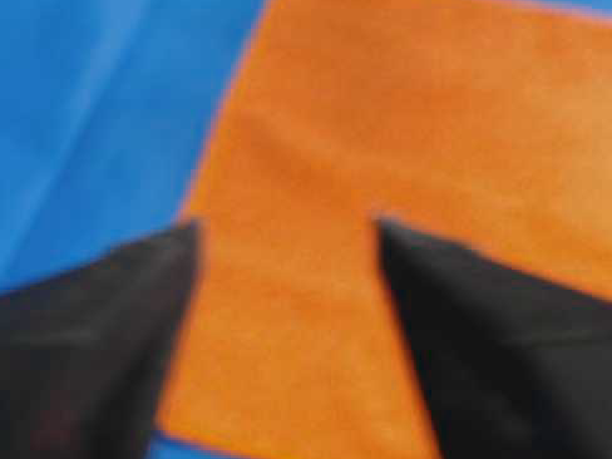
The z-distance from the camera to the spot at [322, 171] is thirty-six centimetres.
The direct distance between the spot at [69, 167] and the spot at [256, 99] works out to ten centimetres.
Along the camera's viewing axis, the spot at [256, 99] is thirty-eight centimetres out.
Along the camera's viewing axis, the spot at [337, 30] is forty-two centimetres out.
The distance between the lens and the spot at [192, 349] is thirty centimetres.
The image puts the spot at [69, 167] at a depth of thirty-four centimetres.
The 3D distance between the spot at [337, 30] and the spot at [192, 349] comes to twenty centimetres.
